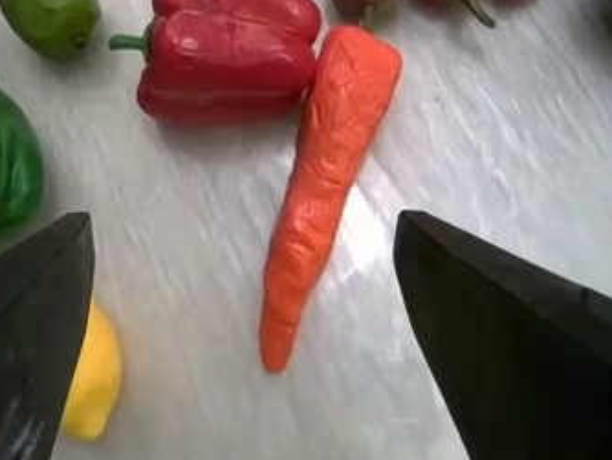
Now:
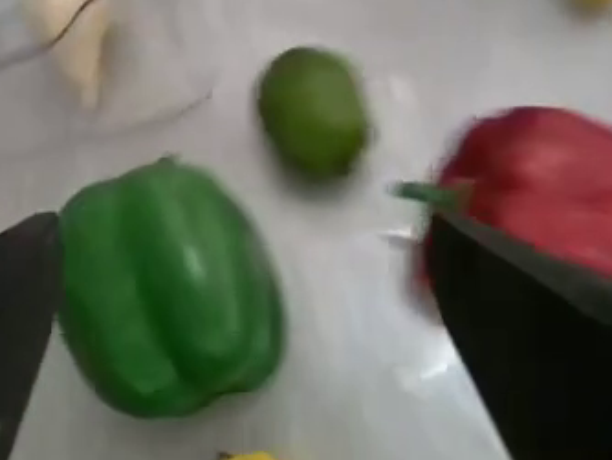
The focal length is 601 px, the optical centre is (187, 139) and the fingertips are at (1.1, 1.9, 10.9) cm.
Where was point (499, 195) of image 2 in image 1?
[164, 23]
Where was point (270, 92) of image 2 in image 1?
out of view
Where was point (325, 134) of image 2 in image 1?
[51, 14]
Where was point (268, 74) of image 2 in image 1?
out of view
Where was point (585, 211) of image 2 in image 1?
[221, 23]
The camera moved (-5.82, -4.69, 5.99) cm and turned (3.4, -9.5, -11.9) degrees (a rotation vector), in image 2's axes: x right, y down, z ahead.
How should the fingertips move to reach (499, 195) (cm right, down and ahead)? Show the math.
Match in image 1: (164, 23)
Lens distortion: small
Corrected for the turn = (164, 23) rotated by (-3.4, 9.5, 11.9) degrees = (284, 67)
Shift in x = 284 − 499 = -215 px
Pixels from centre = 284 − 187 = 97 px
Depth = (focal length × move right − pixels from centre × move ahead) ÷ shift = (601 × (-5.82) − 97 × 5.99) ÷ (-215) = (-3497.82 − 581.03) ÷ (-215) = -4078.85 ÷ (-215) = 19.0 cm
Right of the camera = (x − centre x) × depth ÷ focal length = (499 − 187) × 19.0 ÷ 601 = 9.9 cm
Down from the camera = (y − centre y) × depth ÷ focal length = (195 − 139) × 19.0 ÷ 601 = 1.8 cm
From the fingertips = (right, down, depth) − fingertips = (9.9, 1.8, 19.0) − (1.1, 1.9, 10.9) = (8.8, -0.1, 8.1) cm
Between the fingers? no
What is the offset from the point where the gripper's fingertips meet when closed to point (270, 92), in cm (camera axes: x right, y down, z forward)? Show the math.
Match in image 1: out of view, so can't triangulate
Depth ≈ 24.3 cm
Right of the camera = (x − centre x) × depth ÷ focal length = (270 − 187) × 24.3 ÷ 601 = 3.4 cm
Down from the camera = (y − centre y) × depth ÷ focal length = (92 − 139) × 24.3 ÷ 601 = -1.9 cm
From the fingertips = (right, down, depth) − fingertips = (3.4, -1.9, 24.3) − (1.1, 1.9, 10.9) = (2.3, -3.8, 13.4) cm
Between the fingers? no
